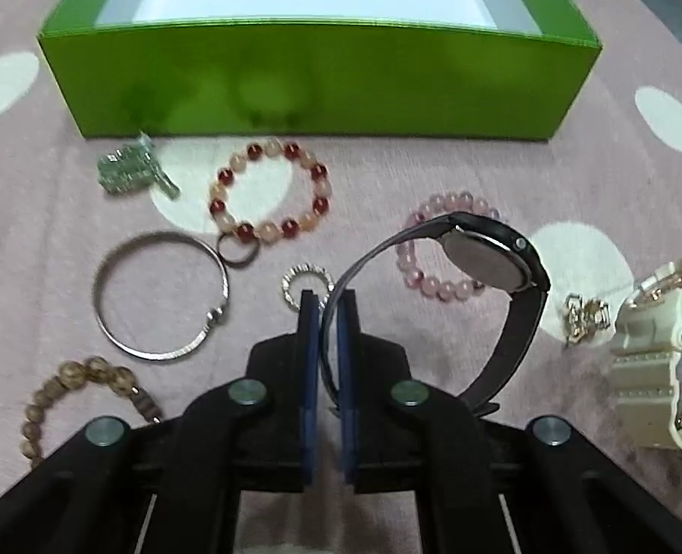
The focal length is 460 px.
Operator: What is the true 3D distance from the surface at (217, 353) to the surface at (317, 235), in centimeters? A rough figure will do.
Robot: 7 cm
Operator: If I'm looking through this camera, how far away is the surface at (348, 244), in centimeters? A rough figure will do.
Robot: 21 cm
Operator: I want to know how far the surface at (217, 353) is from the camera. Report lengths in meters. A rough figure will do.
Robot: 0.18 m
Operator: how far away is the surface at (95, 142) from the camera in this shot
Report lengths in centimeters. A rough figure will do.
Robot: 22 cm
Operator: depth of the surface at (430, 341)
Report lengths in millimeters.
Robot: 193 mm
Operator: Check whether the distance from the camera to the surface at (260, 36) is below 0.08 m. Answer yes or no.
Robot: no
